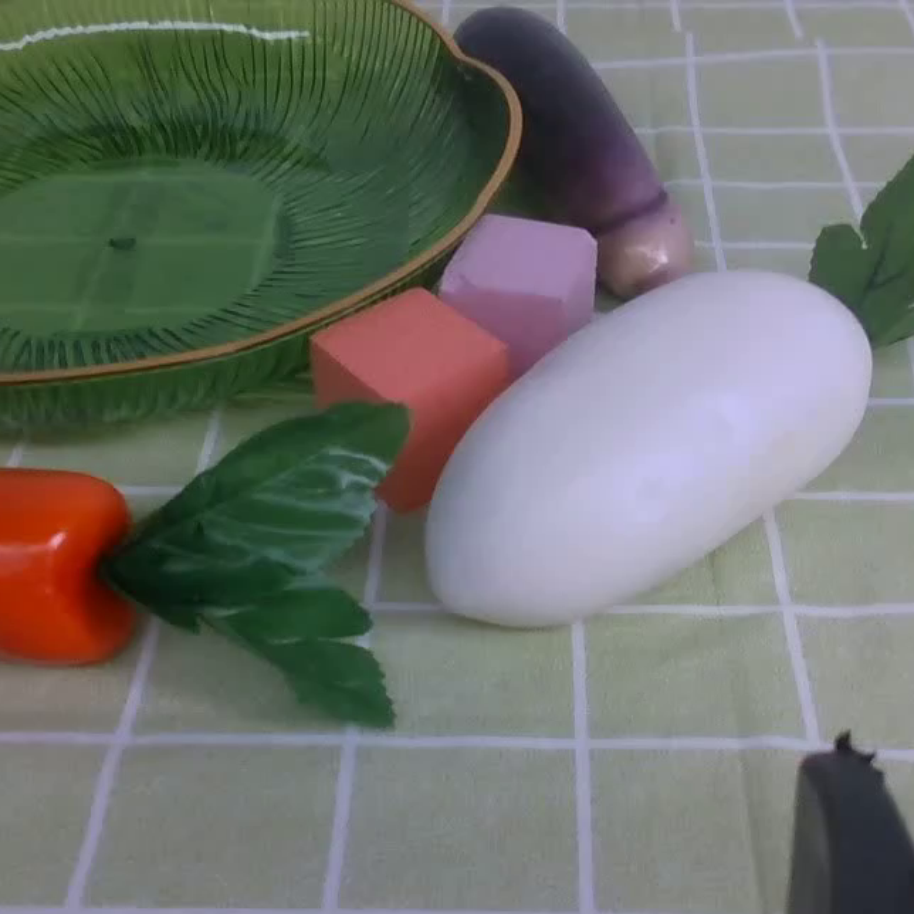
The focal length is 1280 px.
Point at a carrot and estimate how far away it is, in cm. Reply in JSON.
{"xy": [3, 562], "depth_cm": 26.2}
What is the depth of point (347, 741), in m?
0.27
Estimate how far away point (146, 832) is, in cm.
25.4
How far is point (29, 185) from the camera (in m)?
0.44
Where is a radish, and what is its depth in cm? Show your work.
Position in the image: (684, 413)
Edges: (638, 297), (766, 511)
Size in pixels = √((766 - 638)² + (511 - 297)²) = 249 px
Physical size ≈ 5.8 cm
Distance from the camera = focal length · physical size / size in pixels = 1280 · 5.8 / 249 = 29.8 cm
